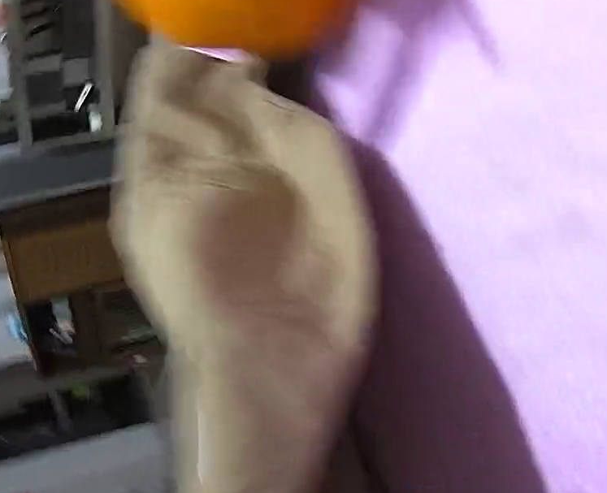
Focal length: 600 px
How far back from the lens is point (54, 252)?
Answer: 83.1 inches.
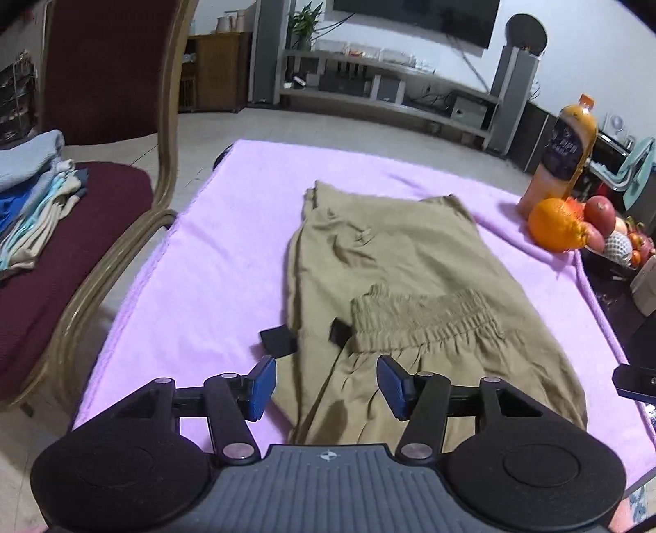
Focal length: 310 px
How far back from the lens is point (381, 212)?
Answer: 14.2 inches.
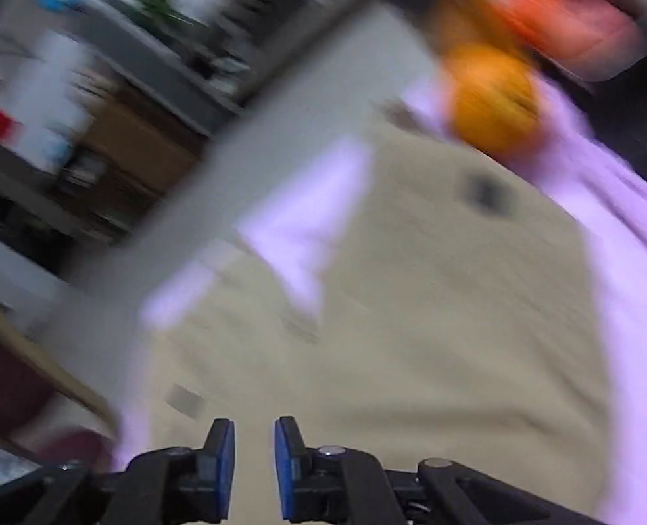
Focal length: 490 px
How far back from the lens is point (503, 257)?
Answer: 12.3 inches.
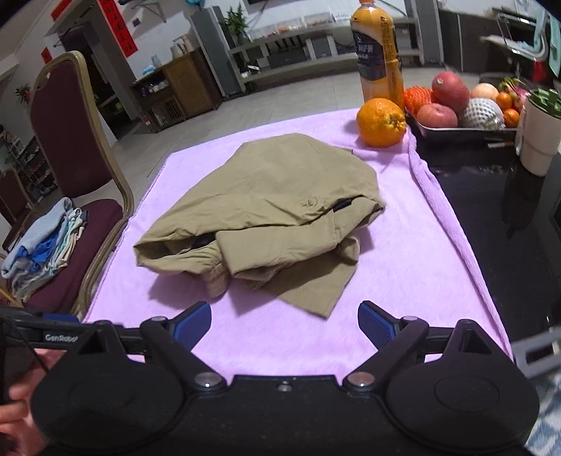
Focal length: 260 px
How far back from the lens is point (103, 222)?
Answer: 20.5 inches.
